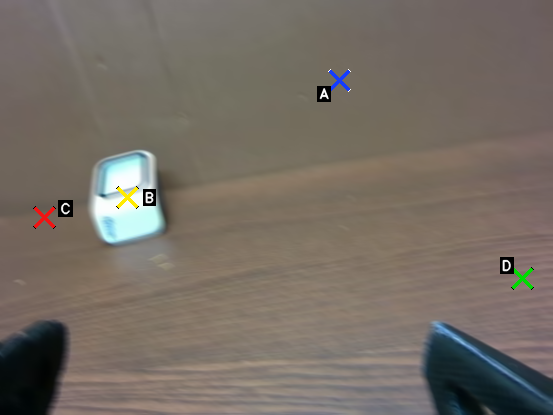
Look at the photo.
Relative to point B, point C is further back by one hundred forty-eight millimetres.
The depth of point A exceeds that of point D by two hundred nineteen millimetres.
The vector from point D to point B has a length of four hundred forty-three millimetres.
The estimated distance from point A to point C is five hundred fifty-three millimetres.
